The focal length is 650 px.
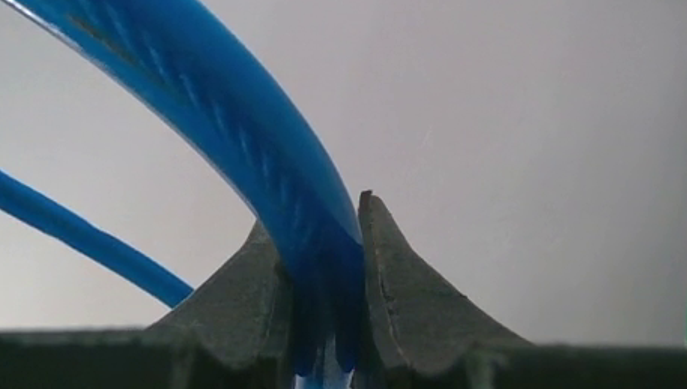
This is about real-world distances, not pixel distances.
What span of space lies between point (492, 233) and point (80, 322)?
494mm

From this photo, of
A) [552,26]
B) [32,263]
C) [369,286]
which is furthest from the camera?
[552,26]

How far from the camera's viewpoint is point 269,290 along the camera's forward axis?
0.092 m

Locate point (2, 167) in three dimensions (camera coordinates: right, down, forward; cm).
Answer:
(-41.7, -3.4, 78.6)

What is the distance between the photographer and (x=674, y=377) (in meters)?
0.034

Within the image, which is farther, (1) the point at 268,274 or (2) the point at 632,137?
(2) the point at 632,137

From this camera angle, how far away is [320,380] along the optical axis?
112 millimetres

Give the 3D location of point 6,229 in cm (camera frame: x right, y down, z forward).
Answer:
(-40.1, 4.0, 77.2)

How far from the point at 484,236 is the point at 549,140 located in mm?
147

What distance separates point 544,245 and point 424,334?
0.753 m

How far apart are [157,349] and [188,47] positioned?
4.3 cm

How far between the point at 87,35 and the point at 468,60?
2.597 feet

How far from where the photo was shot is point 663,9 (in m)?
0.835

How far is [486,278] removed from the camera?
2.576 feet

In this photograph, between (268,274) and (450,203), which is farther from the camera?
(450,203)

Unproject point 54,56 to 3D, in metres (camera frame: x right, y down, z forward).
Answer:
(-0.367, -0.176, 0.805)

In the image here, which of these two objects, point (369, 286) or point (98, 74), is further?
point (98, 74)

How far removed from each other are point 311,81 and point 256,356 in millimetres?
765

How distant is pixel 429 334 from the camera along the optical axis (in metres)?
0.076

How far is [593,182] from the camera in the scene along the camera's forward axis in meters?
0.802

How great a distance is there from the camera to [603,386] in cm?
3.4

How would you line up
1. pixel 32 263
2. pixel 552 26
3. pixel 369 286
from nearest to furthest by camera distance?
1. pixel 369 286
2. pixel 32 263
3. pixel 552 26

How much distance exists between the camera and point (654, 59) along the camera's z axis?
32.51 inches
